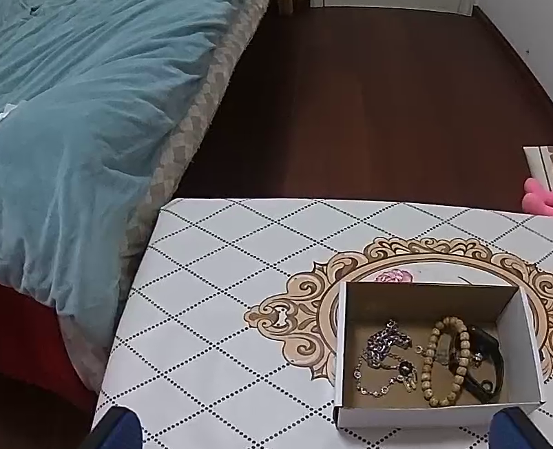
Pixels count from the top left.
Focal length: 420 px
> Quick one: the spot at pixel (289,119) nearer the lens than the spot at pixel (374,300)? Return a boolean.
false
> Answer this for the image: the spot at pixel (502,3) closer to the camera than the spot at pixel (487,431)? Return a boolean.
false
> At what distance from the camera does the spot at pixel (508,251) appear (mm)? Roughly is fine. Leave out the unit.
464
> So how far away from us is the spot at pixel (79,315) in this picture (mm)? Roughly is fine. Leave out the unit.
424
